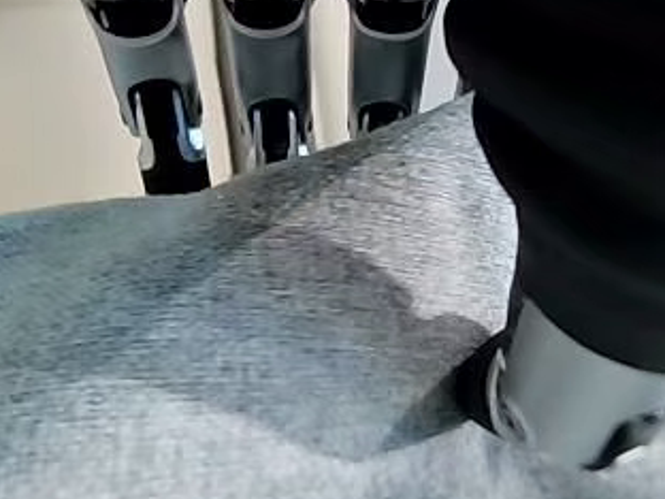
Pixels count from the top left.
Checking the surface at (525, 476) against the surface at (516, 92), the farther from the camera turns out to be the surface at (525, 476).
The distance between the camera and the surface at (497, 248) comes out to 11.3 cm.
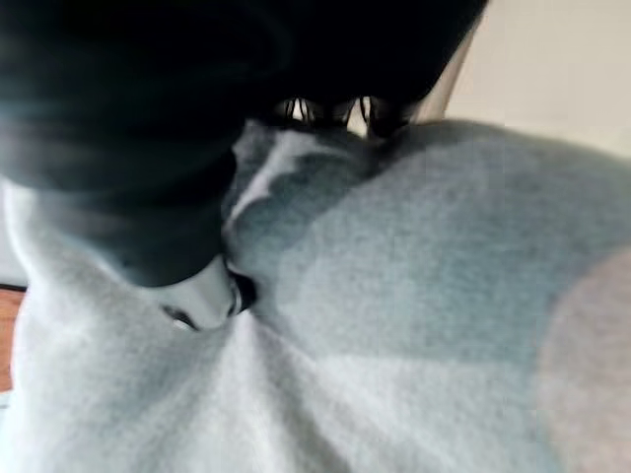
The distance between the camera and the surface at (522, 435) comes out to 7.6 cm.
